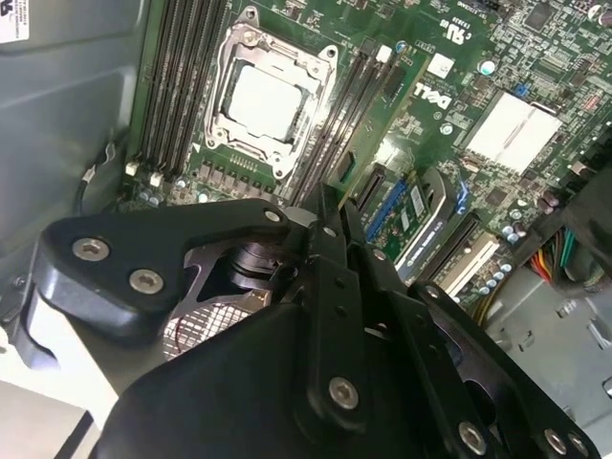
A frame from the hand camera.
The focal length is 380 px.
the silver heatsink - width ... 44 mm.
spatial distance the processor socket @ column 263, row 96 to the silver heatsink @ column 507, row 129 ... 161 mm.
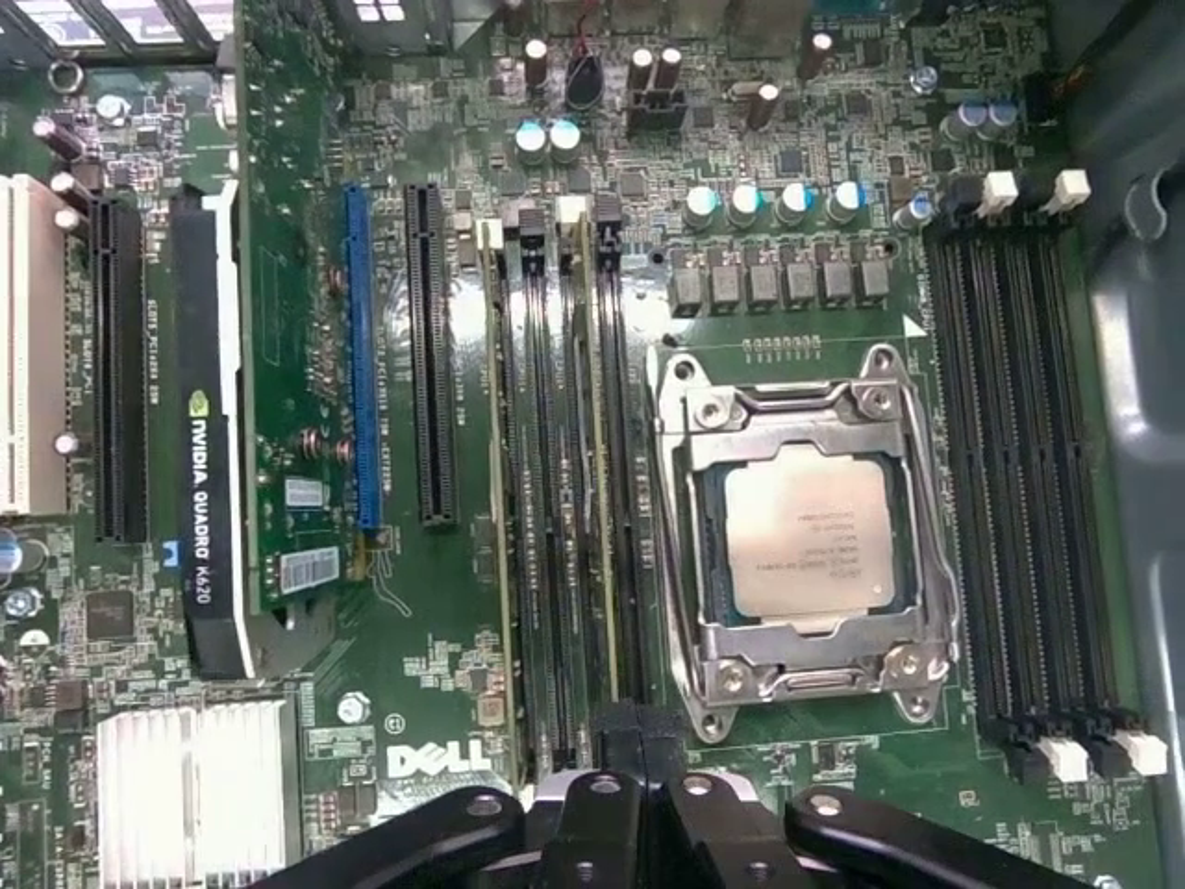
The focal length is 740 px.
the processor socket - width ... 43 mm.
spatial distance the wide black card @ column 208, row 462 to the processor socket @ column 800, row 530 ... 138 mm.
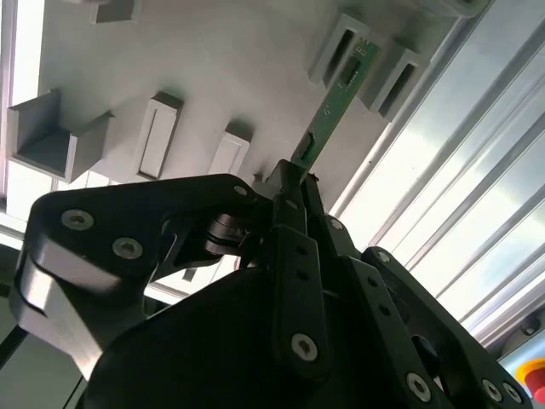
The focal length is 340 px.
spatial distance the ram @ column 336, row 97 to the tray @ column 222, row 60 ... 77 mm.
